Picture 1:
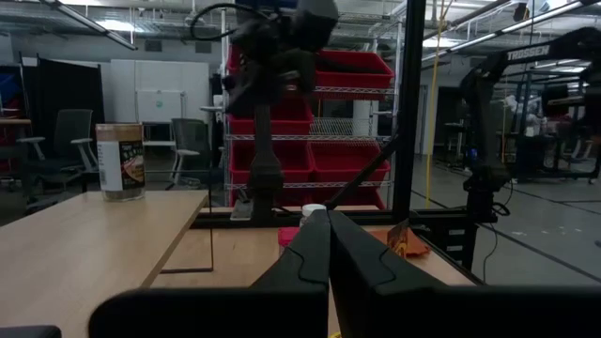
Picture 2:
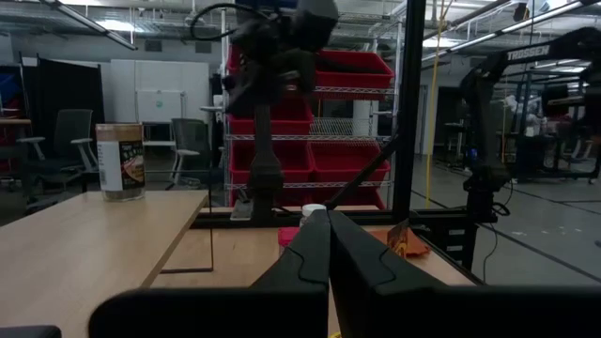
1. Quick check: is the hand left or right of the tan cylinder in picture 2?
Right
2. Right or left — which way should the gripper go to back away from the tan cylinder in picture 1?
Right
